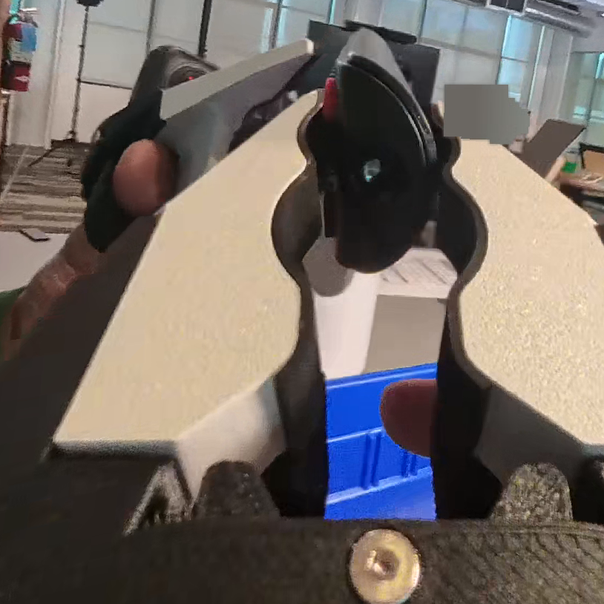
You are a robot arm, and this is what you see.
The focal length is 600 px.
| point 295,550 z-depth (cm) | 6 |
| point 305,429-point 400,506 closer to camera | point 305,429 |
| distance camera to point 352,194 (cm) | 12 |
